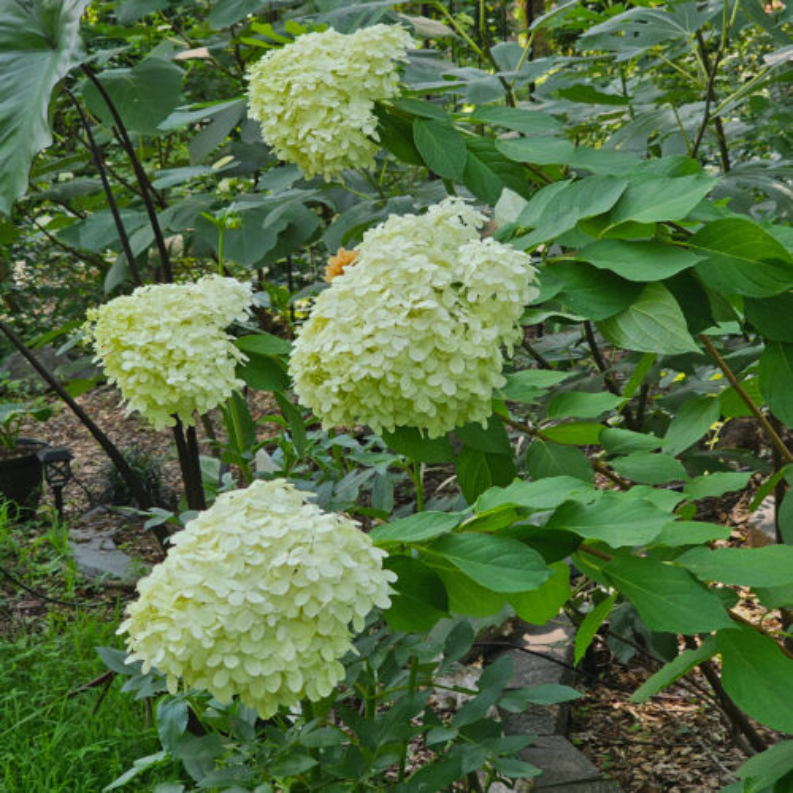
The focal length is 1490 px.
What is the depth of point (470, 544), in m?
1.213
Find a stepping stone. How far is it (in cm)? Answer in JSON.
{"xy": [102, 555], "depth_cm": 396.8}
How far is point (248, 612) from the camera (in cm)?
119.0
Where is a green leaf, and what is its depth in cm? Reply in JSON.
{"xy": [666, 597], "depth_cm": 120.3}
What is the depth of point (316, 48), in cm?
160.0
